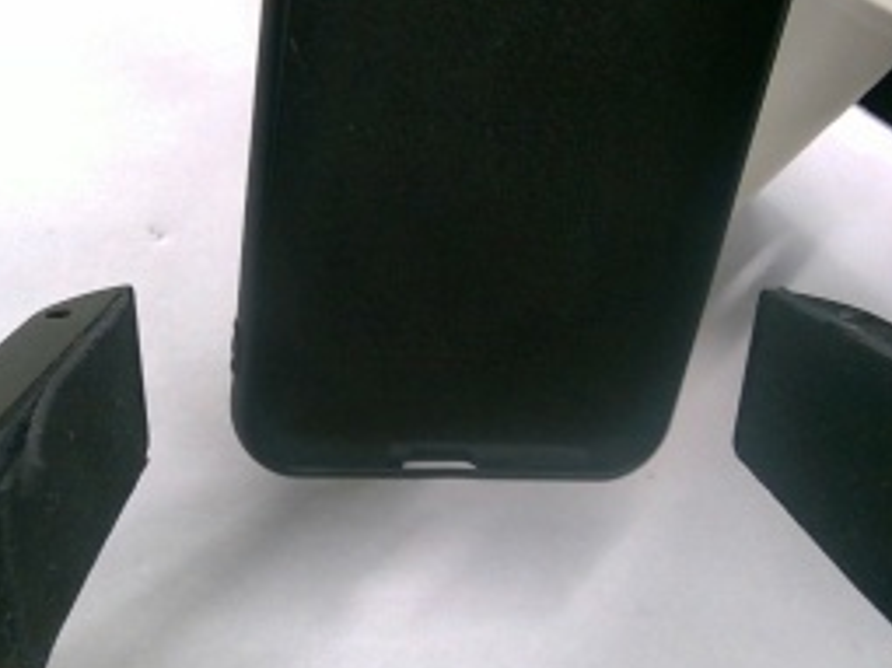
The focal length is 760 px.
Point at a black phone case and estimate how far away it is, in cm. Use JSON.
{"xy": [519, 47], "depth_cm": 10.5}
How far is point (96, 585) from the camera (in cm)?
13.5
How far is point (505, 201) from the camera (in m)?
0.111
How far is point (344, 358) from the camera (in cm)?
11.5
